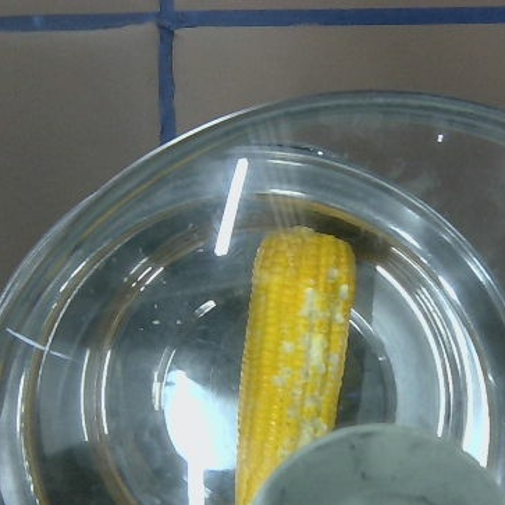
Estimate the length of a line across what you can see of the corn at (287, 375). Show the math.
Actual size ~ 4.8 cm
Endpoints: (242, 370), (341, 382)
Apparent size = sqrt((341 - 242)**2 + (382 - 370)**2) = 100 px
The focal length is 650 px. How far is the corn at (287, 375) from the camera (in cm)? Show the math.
Distance from the camera = focal length * actual size / apparent size = 650 * 4.8 / 100 = 31.2 cm
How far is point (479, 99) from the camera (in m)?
0.390
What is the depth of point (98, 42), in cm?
38.9
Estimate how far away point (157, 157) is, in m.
0.180
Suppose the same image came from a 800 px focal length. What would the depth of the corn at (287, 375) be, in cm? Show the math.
Distance from the camera = focal length * actual size / apparent size = 800 * 4.8 / 100 = 38.4 cm
